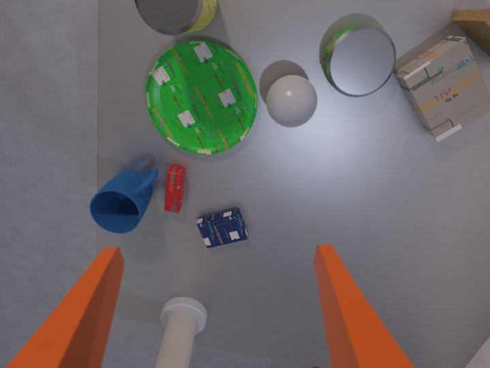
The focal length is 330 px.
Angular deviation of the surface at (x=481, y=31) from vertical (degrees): 0
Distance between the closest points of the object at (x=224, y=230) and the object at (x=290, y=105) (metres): 0.16
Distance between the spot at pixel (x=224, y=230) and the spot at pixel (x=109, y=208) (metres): 0.19
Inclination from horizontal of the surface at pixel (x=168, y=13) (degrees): 0
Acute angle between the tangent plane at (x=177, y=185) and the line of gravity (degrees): 88
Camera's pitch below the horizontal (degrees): 63
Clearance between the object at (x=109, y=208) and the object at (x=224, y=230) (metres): 0.08
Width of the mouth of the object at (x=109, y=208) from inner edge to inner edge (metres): 0.07
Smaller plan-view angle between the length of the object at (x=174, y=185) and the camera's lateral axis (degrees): 80
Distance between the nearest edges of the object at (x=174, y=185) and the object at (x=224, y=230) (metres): 0.04
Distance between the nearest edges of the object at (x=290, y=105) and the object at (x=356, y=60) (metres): 0.02
